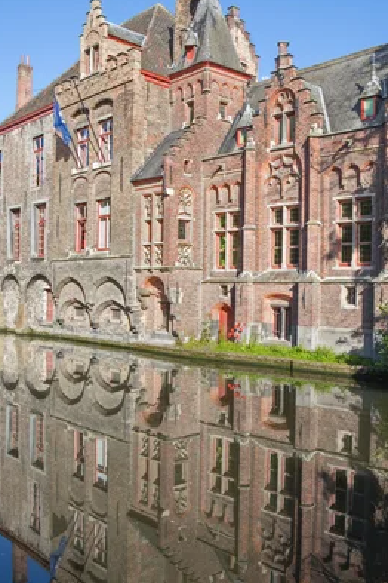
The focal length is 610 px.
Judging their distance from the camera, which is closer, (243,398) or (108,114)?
(243,398)

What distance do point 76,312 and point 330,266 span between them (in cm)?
1518

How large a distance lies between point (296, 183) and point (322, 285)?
4320 millimetres

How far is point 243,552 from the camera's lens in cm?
714

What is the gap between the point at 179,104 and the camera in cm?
2899

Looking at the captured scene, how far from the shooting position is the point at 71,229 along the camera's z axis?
106ft

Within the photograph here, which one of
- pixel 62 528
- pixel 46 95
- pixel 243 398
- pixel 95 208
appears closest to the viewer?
pixel 62 528

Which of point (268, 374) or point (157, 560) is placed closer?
point (157, 560)

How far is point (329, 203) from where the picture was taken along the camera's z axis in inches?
896

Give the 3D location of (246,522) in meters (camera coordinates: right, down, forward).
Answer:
(0.69, 3.04, 7.99)

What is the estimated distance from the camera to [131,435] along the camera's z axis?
1202cm

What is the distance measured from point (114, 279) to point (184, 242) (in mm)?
4308

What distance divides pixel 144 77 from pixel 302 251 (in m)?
11.9

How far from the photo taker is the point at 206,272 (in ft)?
88.2

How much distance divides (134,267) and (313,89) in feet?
35.4

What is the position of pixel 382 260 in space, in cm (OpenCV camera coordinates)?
(626, -103, 2011)

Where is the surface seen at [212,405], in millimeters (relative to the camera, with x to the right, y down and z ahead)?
(452, 2780, 14832)

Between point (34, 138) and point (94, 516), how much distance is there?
3127 cm

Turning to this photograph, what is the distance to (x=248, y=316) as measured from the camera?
2449 cm

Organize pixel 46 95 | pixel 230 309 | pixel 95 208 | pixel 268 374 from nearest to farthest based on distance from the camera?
pixel 268 374 → pixel 230 309 → pixel 95 208 → pixel 46 95

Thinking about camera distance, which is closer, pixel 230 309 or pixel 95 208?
pixel 230 309

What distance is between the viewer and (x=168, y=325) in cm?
2696

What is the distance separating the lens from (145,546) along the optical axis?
7.37m
